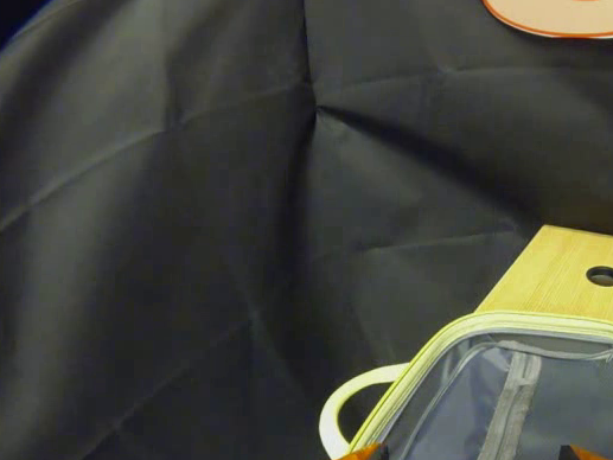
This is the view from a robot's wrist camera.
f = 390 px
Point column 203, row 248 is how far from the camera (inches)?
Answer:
Point column 203, row 248 sits about 25.9 in away.
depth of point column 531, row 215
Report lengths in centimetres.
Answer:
Around 58.5 cm.
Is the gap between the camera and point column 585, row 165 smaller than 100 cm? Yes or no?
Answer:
yes
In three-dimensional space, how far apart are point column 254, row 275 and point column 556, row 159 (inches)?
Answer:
Estimated: 22.7 in.
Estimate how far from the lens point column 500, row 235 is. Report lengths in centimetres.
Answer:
The depth is 64.4 cm.
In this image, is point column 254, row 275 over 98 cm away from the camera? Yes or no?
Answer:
no
